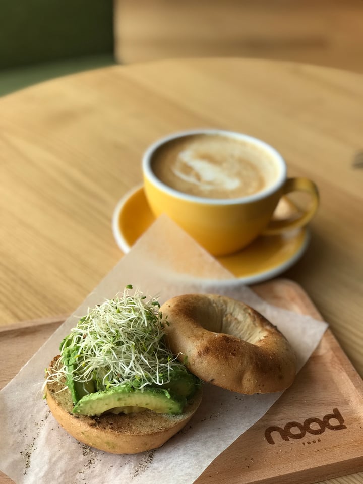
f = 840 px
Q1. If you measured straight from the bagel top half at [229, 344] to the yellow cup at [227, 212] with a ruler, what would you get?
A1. 5.5 inches

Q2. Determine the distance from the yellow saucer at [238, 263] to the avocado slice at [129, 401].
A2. 8.3 inches

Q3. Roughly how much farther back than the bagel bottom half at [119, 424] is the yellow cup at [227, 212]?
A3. 5.1 inches

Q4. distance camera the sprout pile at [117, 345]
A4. 20.8 inches

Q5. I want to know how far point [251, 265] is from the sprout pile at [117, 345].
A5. 7.3 inches

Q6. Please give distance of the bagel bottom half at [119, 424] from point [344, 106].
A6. 20.2 inches

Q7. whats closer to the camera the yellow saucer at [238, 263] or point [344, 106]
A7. The yellow saucer at [238, 263]

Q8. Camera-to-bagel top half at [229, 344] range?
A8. 21.1 inches

